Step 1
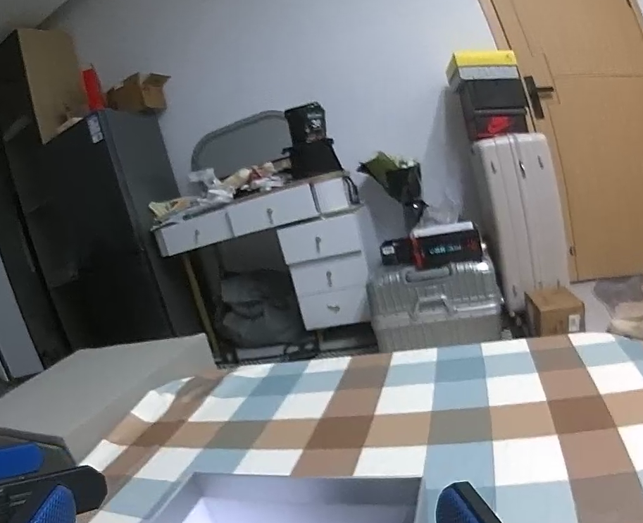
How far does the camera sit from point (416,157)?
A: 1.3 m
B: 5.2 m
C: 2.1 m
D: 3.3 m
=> C
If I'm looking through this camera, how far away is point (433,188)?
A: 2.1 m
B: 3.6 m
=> A
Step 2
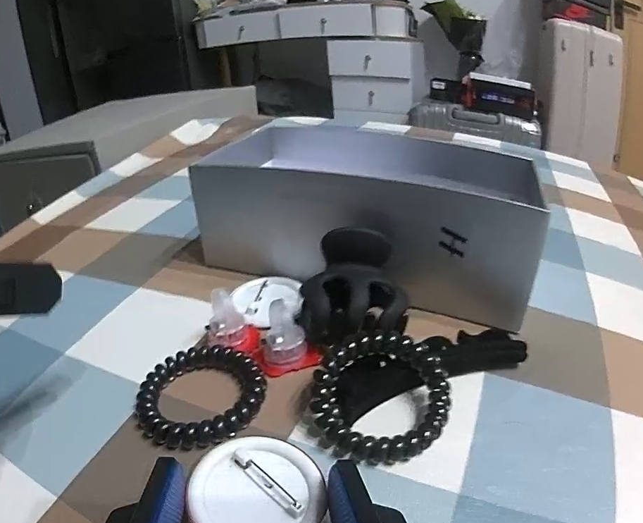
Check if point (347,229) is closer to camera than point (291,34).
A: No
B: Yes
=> B
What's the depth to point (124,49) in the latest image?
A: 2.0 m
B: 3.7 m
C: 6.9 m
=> A
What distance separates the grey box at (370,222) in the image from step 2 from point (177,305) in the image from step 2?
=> 0.1 m
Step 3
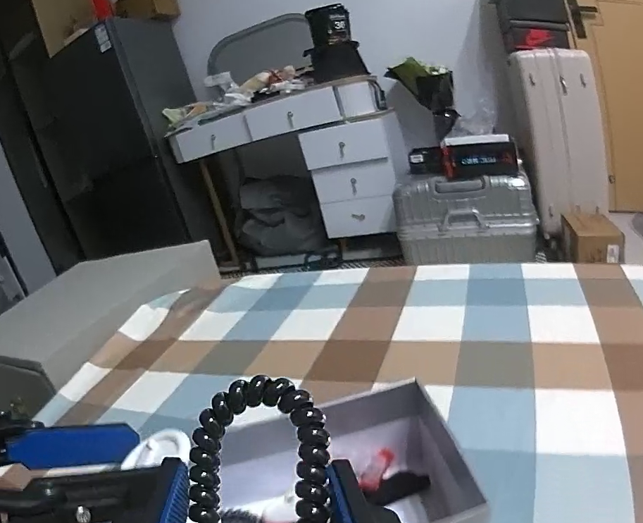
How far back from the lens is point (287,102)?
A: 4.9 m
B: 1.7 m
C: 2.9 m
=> B
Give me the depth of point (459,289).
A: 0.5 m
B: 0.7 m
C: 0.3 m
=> A
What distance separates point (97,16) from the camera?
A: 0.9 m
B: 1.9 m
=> B
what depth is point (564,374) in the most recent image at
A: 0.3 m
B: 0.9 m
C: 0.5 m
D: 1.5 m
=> A
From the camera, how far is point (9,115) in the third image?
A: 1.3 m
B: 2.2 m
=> B
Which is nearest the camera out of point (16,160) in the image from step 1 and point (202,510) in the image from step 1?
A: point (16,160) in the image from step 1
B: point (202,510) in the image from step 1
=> B
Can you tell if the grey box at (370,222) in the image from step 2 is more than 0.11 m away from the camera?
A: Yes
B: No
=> A
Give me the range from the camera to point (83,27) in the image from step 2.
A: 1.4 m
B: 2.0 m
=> B
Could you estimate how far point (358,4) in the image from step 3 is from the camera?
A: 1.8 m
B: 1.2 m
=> A
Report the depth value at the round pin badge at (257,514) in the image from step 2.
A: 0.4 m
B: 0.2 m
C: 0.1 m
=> C
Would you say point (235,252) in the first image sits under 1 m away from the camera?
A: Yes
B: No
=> B
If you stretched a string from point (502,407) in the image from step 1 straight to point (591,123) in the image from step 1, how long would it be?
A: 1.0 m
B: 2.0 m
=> B
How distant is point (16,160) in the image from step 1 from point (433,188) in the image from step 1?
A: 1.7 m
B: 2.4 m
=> B
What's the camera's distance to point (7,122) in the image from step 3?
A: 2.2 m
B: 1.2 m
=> A
